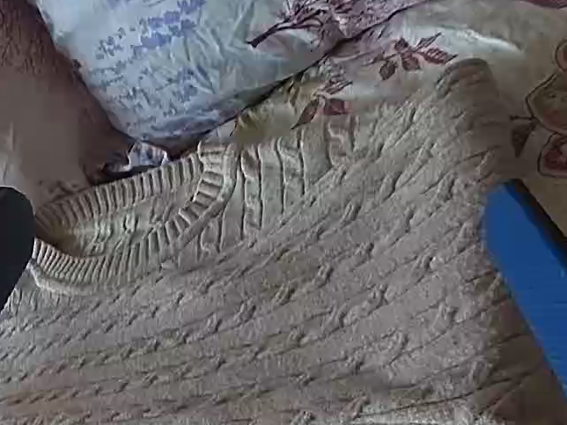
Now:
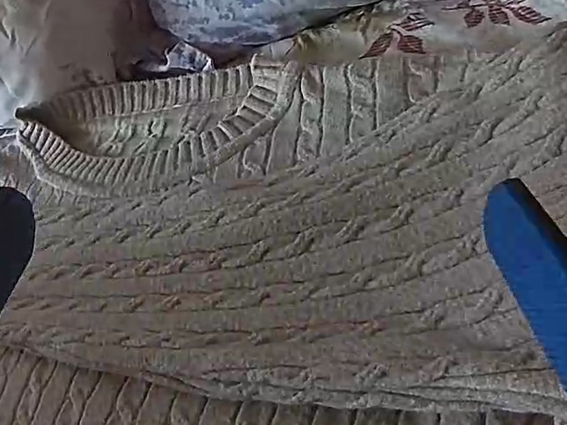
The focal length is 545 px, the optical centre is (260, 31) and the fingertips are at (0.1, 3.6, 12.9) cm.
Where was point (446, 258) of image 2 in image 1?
[361, 309]
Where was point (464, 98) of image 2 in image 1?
[369, 157]
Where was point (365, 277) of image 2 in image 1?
[298, 334]
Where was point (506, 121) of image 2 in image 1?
[405, 173]
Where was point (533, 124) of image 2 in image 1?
[427, 172]
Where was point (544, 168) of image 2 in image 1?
[437, 214]
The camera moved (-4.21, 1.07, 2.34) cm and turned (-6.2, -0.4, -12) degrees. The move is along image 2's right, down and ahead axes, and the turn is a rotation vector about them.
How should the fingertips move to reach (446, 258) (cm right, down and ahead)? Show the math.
Match in image 1: (361, 309)
Lens distortion: too large to triangulate
Depth by eye ~ 16.1 cm
Right of the camera ~ 6.1 cm
Down from the camera ~ 7.5 cm
From the fingertips = (right, down, depth) - fingertips = (6.1, 7.5, 16.1) - (0.1, 3.6, 12.9) = (6.0, 3.9, 3.2) cm
Is that point where the fingertips would close? no
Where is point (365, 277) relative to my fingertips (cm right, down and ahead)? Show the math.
Match in image 1: (298, 334)
Lens distortion: too large to triangulate
Depth by eye ~ 17.3 cm
Right of the camera ~ 3.6 cm
Down from the camera ~ 8.5 cm
From the fingertips = (right, down, depth) - fingertips = (3.6, 8.5, 17.3) - (0.1, 3.6, 12.9) = (3.5, 4.9, 4.4) cm
Is that point where the fingertips would close? no
